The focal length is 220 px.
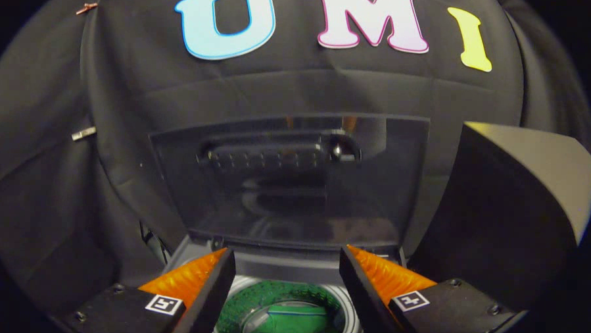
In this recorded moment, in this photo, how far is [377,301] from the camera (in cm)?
7.8

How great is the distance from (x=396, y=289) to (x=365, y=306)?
1.9 centimetres

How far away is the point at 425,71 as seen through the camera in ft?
1.67

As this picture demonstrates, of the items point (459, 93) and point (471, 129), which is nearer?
point (471, 129)

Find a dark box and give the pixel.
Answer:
(509,211)

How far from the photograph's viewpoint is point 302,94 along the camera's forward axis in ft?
1.87

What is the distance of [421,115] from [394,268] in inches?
24.50

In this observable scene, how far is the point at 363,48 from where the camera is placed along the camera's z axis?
0.50 m

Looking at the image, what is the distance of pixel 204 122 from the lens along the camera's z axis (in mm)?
619

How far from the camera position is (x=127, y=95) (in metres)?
0.58

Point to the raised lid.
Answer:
[289, 181]

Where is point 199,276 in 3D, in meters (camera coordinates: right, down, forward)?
(-0.055, 0.074, 0.101)

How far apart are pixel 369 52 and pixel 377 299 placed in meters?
0.63

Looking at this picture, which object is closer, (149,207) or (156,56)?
(156,56)

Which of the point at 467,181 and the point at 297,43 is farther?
the point at 297,43

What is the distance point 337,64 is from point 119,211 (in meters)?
1.07

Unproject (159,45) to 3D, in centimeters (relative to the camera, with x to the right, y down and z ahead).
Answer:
(-44.7, -46.3, 49.8)

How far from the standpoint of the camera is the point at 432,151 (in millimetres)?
620

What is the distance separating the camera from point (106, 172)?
2.136 feet
